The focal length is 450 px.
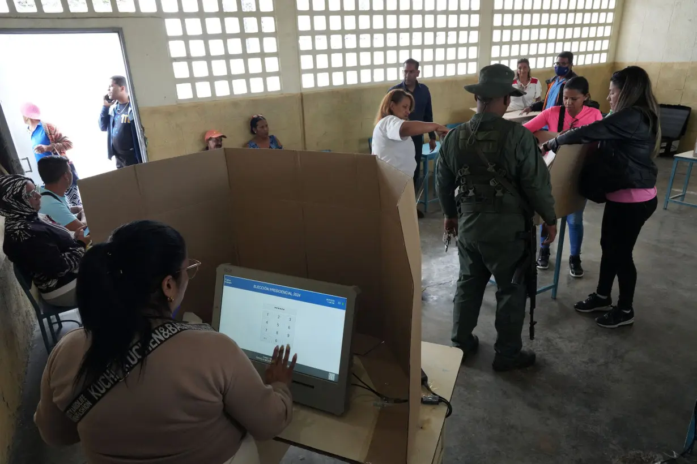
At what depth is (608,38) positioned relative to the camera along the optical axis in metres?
6.97

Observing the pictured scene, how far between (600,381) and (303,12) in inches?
154

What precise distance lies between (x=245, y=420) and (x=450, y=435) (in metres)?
1.32

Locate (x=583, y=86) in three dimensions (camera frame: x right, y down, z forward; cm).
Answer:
(145, -90, 275)

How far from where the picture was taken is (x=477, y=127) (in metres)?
1.93

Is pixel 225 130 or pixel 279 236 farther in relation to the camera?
pixel 225 130

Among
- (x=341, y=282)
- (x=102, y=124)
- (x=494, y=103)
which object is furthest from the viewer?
(x=102, y=124)

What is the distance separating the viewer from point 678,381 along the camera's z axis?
2.22 metres

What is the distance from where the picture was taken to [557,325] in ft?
8.82

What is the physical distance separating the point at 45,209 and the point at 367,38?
353 cm

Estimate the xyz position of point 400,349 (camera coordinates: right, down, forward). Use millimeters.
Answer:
(149, 339, 1280)

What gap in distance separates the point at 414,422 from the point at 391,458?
15 centimetres

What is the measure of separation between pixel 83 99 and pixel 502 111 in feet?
19.5

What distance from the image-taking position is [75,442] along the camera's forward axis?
1.00 m

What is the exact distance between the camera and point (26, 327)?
2.71m

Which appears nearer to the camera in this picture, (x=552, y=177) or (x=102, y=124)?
(x=552, y=177)

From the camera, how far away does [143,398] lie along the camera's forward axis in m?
0.83

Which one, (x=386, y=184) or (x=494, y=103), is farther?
(x=494, y=103)

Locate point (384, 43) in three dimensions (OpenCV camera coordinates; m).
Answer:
(0.39, -2.06, 4.86)

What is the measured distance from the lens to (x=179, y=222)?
1.41 meters

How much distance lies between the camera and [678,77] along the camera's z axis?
6.39 m

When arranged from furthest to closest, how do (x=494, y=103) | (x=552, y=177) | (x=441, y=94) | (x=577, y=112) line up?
(x=441, y=94) → (x=577, y=112) → (x=552, y=177) → (x=494, y=103)

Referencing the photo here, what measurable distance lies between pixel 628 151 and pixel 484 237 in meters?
0.94
